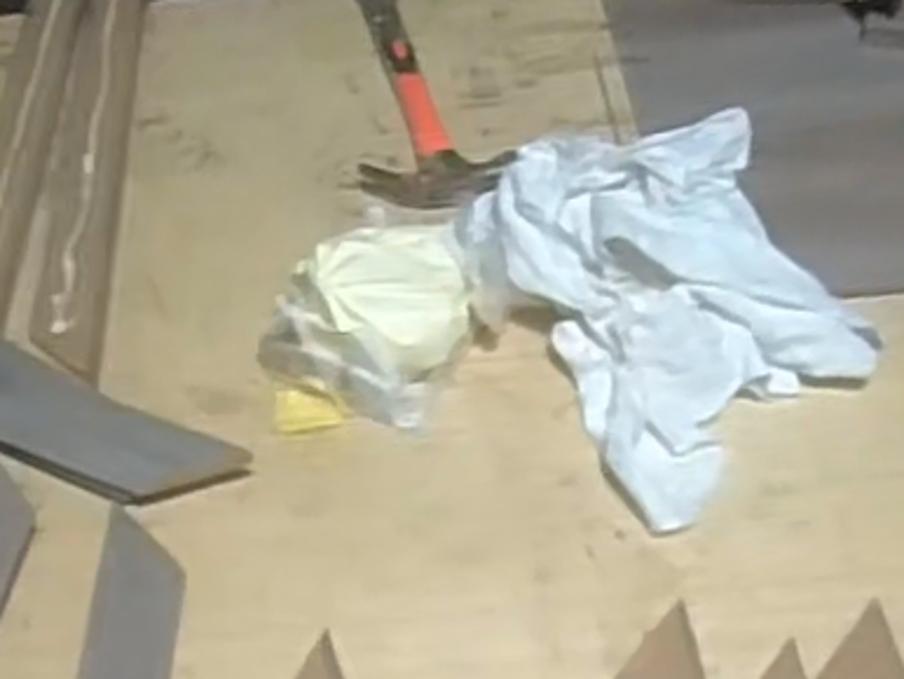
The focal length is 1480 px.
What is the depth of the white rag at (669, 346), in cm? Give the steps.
Edges: (503, 171), (719, 483)
Actual span ≈ 21.3 cm
Span in the image = √((719 − 503)² + (483 − 171)²) = 379 px
Distance = focal length × actual span / span in the image = 1480 × 21.3 / 379 = 83.2 cm
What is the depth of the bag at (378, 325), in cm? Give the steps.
Edges: (263, 334), (471, 333)
Actual span ≈ 11.7 cm
Span in the image = √((471 − 263)² + (334 − 333)²) = 208 px
Distance = focal length × actual span / span in the image = 1480 × 11.7 / 208 = 83.2 cm
